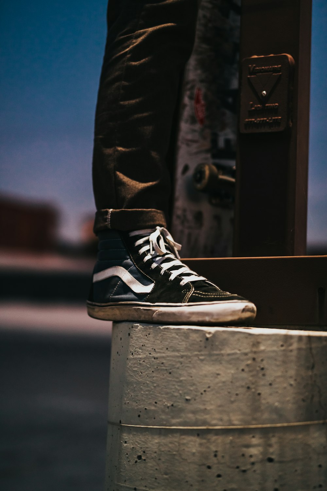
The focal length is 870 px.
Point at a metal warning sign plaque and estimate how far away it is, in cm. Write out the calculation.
Position in the image: (266, 94)
Edge pixels: (260, 132), (272, 54)
Apparent size = sqrt((272 - 260)^2 + (132 - 54)^2) = 79 px
True size ≈ 14.6 cm
Distance = focal length * true size / apparent size = 870 * 14.6 / 79 = 160.8 cm
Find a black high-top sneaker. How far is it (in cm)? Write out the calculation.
Position in the image: (156, 284)
Edge pixels: (96, 263), (253, 317)
Apparent size = sqrt((253 - 96)^2 + (317 - 263)^2) = 166 px
True size ≈ 28.6 cm
Distance = focal length * true size / apparent size = 870 * 28.6 / 166 = 149.9 cm
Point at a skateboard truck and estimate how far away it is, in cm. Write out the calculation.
Position in the image: (216, 183)
Edge pixels: (198, 164), (233, 205)
Apparent size = sqrt((233 - 198)^2 + (205 - 164)^2) = 54 px
True size ≈ 11.9 cm
Distance = focal length * true size / apparent size = 870 * 11.9 / 54 = 191.7 cm
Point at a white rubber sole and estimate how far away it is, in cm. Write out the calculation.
Position in the image: (175, 312)
Edge pixels: (87, 312), (255, 313)
Apparent size = sqrt((255 - 87)^2 + (313 - 312)^2) = 168 px
True size ≈ 27.3 cm
Distance = focal length * true size / apparent size = 870 * 27.3 / 168 = 141.4 cm
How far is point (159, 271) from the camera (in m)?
1.49
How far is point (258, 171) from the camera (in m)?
1.64
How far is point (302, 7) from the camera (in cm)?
162.7
